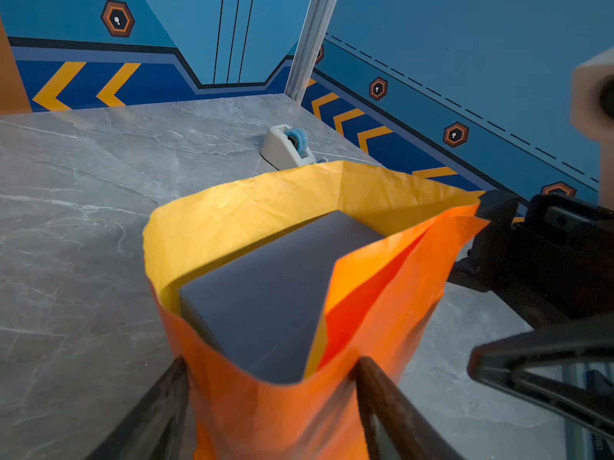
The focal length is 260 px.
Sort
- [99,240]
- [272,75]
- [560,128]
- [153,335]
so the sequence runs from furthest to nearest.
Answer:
[272,75] → [560,128] → [99,240] → [153,335]

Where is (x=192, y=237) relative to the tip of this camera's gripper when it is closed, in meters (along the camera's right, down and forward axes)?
(-0.046, -0.045, 0.028)

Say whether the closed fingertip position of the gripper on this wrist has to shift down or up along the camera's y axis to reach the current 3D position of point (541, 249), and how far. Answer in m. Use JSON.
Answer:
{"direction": "up", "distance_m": 0.037}

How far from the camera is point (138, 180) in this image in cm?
30.8

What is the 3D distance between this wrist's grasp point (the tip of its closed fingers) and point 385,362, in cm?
5.0

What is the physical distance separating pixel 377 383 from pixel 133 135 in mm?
437

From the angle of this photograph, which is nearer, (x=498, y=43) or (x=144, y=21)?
(x=144, y=21)

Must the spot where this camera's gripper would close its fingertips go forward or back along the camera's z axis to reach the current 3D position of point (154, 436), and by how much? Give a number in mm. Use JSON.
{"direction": "back", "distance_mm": 36}

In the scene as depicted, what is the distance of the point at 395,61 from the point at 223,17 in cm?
37.7

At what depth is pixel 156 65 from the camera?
0.43 meters

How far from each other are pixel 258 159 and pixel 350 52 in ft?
1.31

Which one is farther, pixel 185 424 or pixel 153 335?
pixel 153 335

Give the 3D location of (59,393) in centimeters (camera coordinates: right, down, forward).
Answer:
(-17.2, 10.7, 16.1)

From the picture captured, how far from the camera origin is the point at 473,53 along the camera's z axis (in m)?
0.53

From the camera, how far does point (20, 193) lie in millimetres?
235

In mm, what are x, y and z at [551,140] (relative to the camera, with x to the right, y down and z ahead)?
(423, -148, 509)

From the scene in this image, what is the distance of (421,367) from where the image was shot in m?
0.30

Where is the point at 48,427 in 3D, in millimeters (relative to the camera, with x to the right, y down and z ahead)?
(-168, 121, 150)

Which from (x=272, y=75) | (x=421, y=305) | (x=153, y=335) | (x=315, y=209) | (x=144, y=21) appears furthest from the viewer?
(x=272, y=75)

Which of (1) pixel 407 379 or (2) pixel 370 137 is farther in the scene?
(2) pixel 370 137

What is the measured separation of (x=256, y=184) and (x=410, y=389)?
255 mm

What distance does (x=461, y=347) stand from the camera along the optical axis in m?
0.34

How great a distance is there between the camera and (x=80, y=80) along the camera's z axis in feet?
1.16

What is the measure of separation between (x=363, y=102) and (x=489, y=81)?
246 mm

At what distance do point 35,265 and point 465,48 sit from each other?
28.48 inches

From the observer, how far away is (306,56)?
68.6 cm

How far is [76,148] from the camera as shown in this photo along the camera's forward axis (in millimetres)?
301
